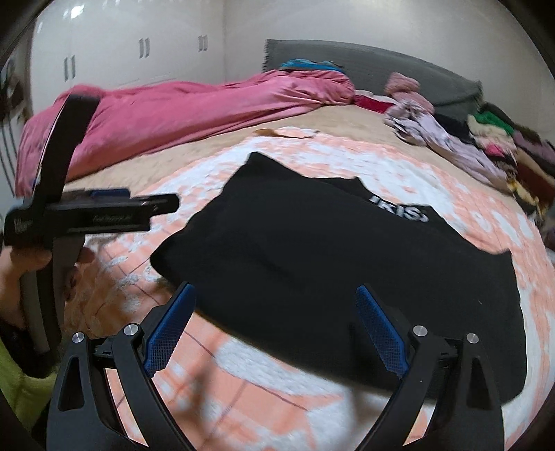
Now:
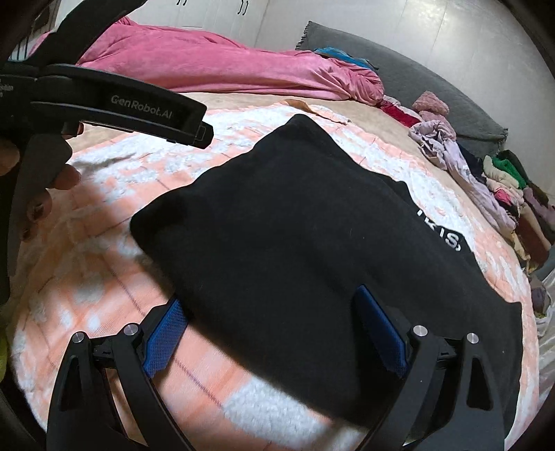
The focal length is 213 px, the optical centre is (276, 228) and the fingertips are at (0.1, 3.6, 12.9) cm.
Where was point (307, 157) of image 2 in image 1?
[262, 188]
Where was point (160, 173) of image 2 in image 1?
[163, 224]
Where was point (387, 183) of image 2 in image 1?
[336, 185]
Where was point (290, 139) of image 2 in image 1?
[248, 175]
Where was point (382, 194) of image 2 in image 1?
[328, 197]
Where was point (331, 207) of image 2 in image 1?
[288, 221]
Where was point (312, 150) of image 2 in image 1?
[266, 178]
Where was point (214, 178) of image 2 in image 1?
[197, 220]
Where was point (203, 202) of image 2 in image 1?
[194, 240]
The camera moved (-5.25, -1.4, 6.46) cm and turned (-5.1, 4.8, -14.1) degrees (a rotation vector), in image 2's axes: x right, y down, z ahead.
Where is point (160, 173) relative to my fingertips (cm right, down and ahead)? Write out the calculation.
Same point in image 1: (163, 224)
Lens distortion: too large to triangulate
Depth ~ 16.4 cm
Right of the camera ~ -10.2 cm
Down from the camera ~ -4.8 cm
From the fingertips = (right, down, depth) - fingertips = (-10.2, -4.8, 16.4) - (0.1, 3.6, 12.9) = (-10.3, -8.4, 3.5) cm
Is that point where the fingertips would close? no
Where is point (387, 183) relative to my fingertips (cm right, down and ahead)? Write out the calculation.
Same point in image 1: (336, 185)
Lens distortion: too large to triangulate
Depth ~ 22.1 cm
Right of the camera ~ 13.0 cm
Down from the camera ~ -5.2 cm
From the fingertips = (right, down, depth) - fingertips = (13.0, -5.2, 22.1) - (0.1, 3.6, 12.9) = (12.9, -8.8, 9.2) cm
Is that point where the fingertips would close? no
